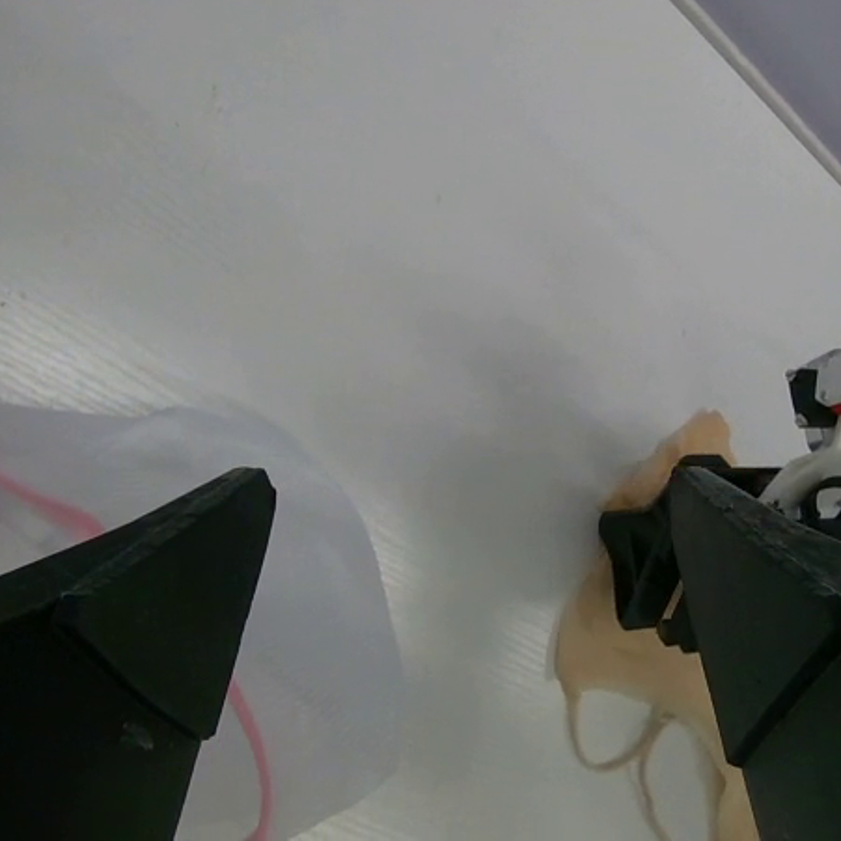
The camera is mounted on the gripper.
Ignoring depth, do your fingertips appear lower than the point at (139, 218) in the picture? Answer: yes
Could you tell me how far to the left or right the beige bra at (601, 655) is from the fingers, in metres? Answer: 0.06 m right
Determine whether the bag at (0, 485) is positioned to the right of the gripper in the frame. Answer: no
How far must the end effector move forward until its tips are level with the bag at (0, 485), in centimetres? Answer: 7 cm
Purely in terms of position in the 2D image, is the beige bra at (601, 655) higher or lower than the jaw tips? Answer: lower
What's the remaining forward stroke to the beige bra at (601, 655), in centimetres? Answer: 7 cm
